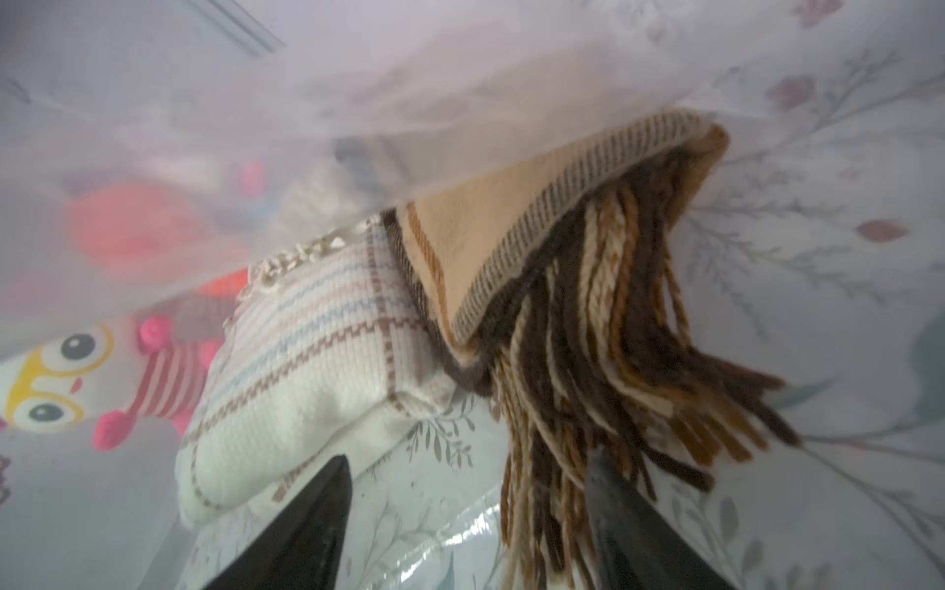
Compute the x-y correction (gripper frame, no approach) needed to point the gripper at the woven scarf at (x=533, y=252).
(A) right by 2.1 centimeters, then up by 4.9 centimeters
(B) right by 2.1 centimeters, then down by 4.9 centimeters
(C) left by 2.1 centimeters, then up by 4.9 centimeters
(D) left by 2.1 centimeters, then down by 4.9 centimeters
A
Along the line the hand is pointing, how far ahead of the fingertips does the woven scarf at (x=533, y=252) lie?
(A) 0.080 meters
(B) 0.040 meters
B
